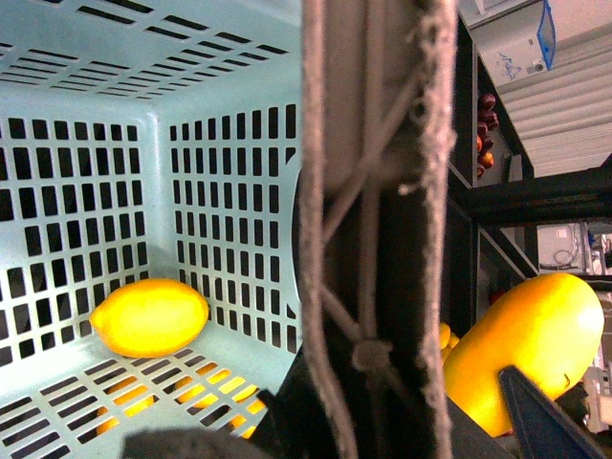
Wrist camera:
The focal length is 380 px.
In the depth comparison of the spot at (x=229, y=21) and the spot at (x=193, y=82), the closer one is the spot at (x=229, y=21).
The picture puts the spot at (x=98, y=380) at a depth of twenty-nine centimetres.
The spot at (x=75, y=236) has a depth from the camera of twenty-nine centimetres.
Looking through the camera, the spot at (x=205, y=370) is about thirty centimetres away.
